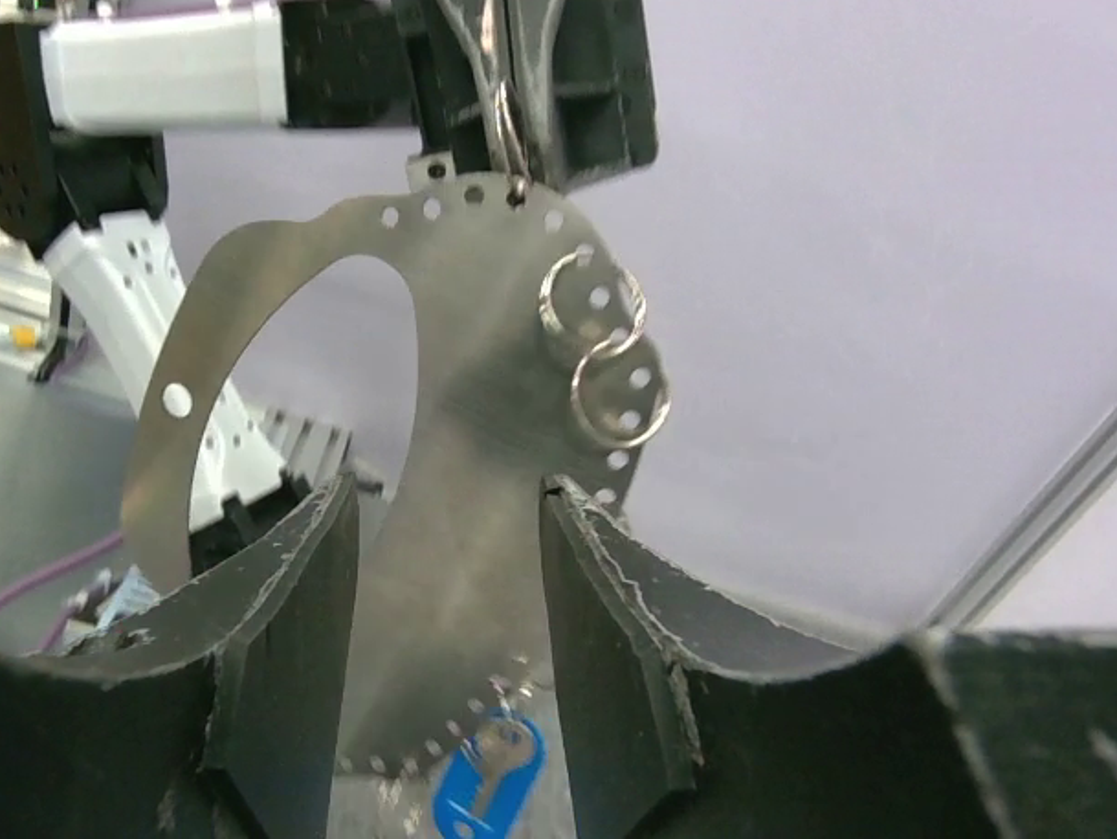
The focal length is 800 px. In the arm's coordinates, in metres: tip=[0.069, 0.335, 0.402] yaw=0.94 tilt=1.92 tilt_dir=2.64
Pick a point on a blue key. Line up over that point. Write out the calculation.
Blue key: at (496, 766)
Going straight down, the gripper lands: below the picture
Error right in the picture ~ 0.044 m
Error up in the picture ~ 0.014 m
Picture right, in the arm's axes = (cos(yaw), sin(yaw)) = (cos(0.94), sin(0.94)) = (0.590, 0.808)
Picture up, in the arm's axes = (-sin(yaw), cos(yaw)) = (-0.808, 0.590)
Move = error right * picture right + error up * picture up = 0.044 * (0.590, 0.808) + 0.014 * (-0.808, 0.590) = (0.015, 0.044) m
New position = tip + move = (0.069, 0.335) + (0.015, 0.044) = (0.084, 0.379) m
Distance to move = sqrt(0.015**2 + 0.044**2) = 0.046 m
Lined up before moving (within 0.02 m)? 0.046 >= 0.02, so no
